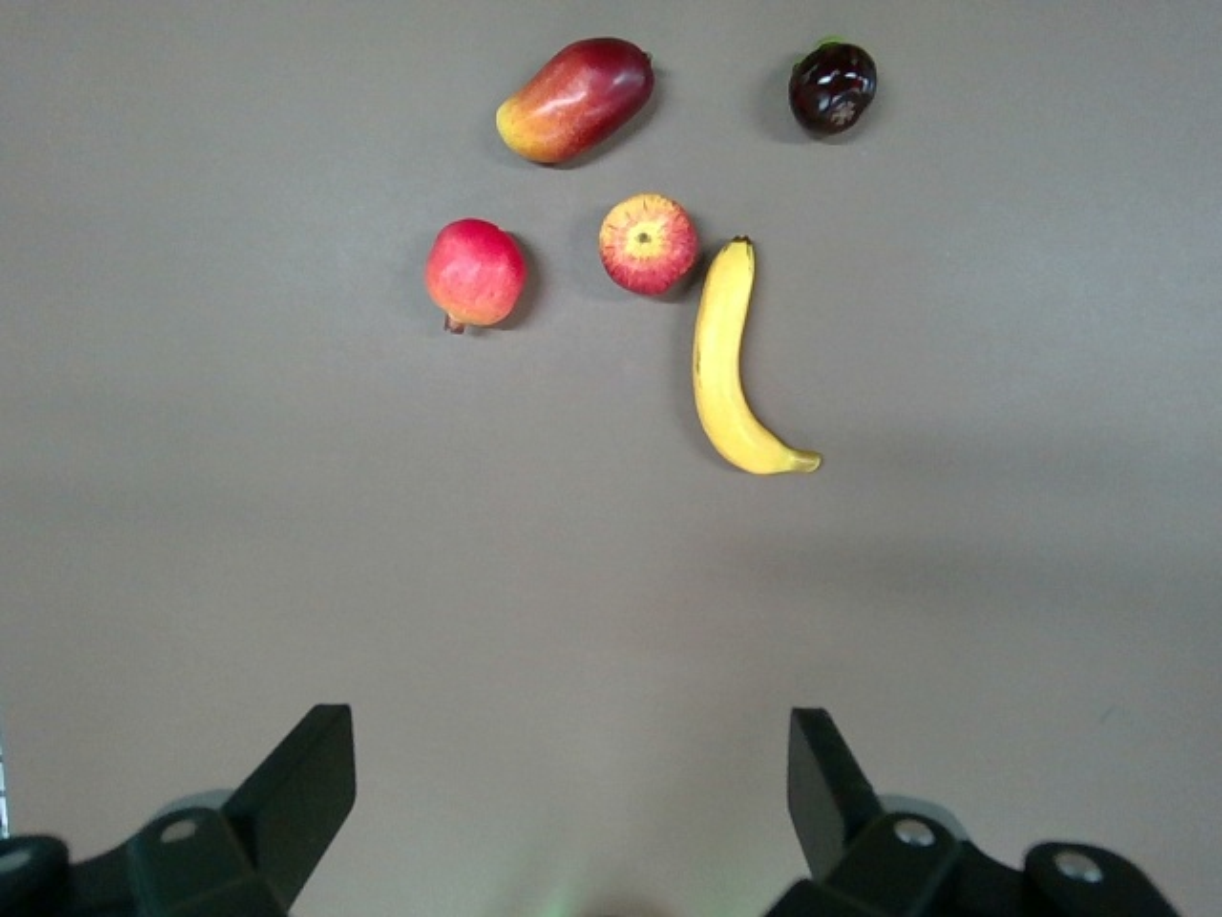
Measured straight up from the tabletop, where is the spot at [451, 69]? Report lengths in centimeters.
0.0
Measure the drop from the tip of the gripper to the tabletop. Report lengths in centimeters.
46.6
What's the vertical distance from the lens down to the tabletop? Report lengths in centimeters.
61.5
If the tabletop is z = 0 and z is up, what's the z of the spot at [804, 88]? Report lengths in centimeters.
4.6
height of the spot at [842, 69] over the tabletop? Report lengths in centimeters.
5.2
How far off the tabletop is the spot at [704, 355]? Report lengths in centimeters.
3.9
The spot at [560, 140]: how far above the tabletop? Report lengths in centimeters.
4.4
